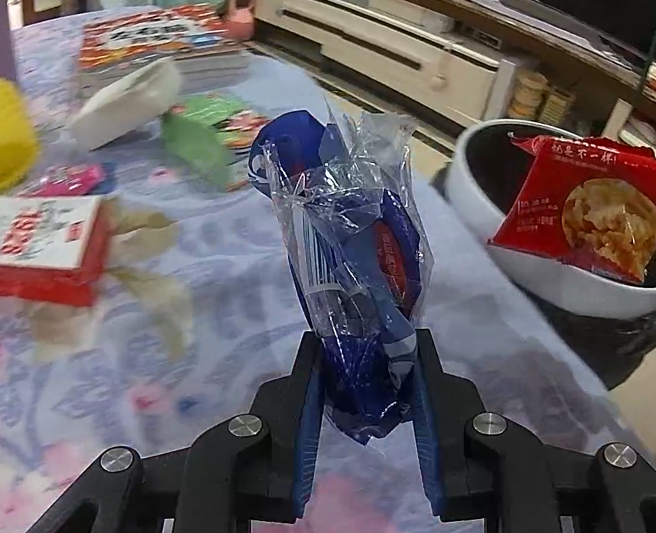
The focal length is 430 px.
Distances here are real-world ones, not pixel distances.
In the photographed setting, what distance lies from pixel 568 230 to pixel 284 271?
13.1 centimetres

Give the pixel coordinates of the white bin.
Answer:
(557, 273)

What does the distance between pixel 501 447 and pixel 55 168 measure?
0.300 meters

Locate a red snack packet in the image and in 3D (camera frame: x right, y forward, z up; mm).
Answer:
(585, 210), at (99, 146, 20)

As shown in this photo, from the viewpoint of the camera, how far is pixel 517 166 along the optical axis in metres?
0.337

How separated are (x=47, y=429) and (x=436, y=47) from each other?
4.239 feet

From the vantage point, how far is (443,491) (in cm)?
6.4

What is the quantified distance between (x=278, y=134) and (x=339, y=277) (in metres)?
0.044

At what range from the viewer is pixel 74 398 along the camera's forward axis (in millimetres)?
151

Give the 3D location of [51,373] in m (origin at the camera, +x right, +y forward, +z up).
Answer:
(-0.120, 0.155, -0.047)

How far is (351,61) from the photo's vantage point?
1.369m

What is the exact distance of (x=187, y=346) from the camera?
17.7 cm

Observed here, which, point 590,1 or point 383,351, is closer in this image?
point 383,351

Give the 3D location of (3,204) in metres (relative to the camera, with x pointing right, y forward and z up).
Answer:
(-0.167, 0.173, 0.028)

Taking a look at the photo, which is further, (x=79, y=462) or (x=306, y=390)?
(x=79, y=462)

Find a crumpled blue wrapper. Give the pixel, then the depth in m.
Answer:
(354, 266), 0.097 m

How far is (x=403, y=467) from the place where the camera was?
6.04 inches

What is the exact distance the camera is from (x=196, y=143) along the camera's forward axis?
24.6cm

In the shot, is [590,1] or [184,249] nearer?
[184,249]

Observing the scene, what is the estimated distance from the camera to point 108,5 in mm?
1456

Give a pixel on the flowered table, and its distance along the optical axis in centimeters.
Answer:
(11, 385), 14.7 centimeters
